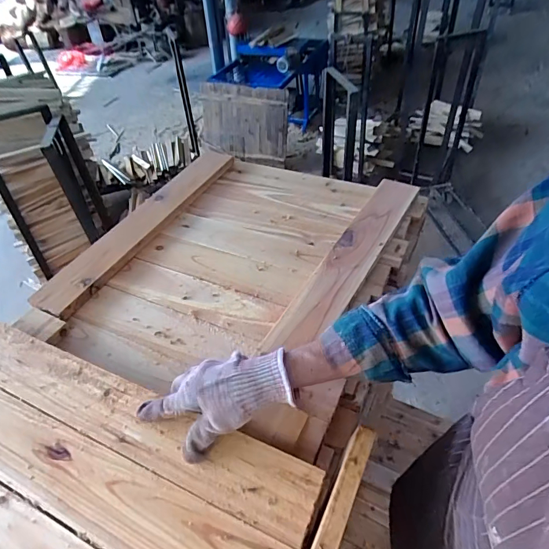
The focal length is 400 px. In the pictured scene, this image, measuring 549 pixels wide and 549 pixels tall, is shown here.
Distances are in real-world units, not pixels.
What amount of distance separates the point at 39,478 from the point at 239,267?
39.3cm

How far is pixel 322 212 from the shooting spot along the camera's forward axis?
0.772 meters

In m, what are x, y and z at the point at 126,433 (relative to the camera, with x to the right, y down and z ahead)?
(-0.158, 0.170, 0.423)

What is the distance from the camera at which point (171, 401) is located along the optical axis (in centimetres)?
41.3

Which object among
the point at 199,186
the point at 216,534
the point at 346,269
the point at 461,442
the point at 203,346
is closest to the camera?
the point at 216,534

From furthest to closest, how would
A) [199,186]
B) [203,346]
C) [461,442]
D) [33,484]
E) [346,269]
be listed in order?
[199,186] > [346,269] > [203,346] > [461,442] > [33,484]

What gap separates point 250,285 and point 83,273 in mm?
278

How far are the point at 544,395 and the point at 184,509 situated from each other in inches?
12.30

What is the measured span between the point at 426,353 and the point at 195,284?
0.376 meters

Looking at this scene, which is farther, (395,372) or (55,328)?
(55,328)

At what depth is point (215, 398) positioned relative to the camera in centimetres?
38.4

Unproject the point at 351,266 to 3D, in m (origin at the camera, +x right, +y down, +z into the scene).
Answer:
(0.119, -0.013, 0.628)

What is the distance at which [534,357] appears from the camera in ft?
0.758

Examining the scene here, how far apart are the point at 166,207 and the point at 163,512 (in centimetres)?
58.3

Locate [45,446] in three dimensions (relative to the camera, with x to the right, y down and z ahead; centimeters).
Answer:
(-24.4, 18.3, 41.8)

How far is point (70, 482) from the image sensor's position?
15.33 inches

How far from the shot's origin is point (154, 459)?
1.327ft

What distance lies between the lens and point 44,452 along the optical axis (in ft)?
1.354

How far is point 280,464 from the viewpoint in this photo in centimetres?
39.6

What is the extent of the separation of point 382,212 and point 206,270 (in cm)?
33.0

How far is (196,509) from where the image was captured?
36.9 centimetres

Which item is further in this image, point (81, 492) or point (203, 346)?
point (203, 346)

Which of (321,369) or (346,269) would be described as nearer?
(321,369)
